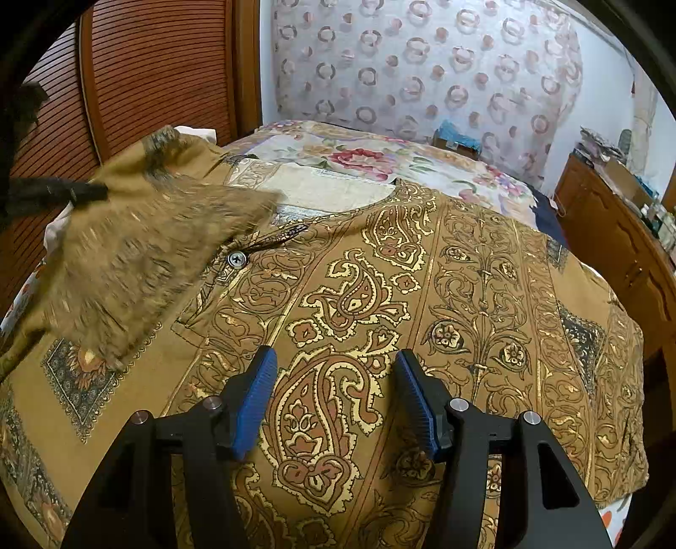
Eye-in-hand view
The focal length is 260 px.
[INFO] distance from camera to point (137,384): 102 mm
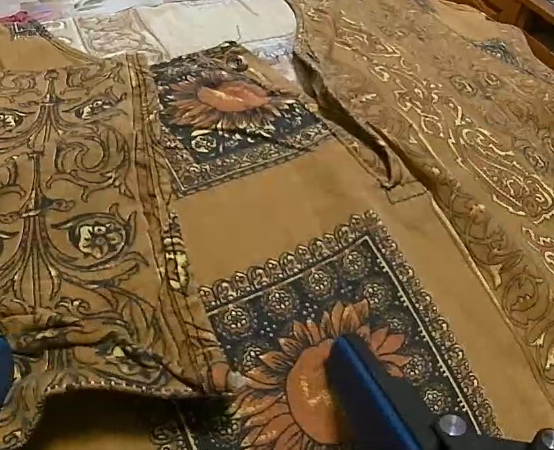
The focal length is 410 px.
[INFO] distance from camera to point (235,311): 124 mm
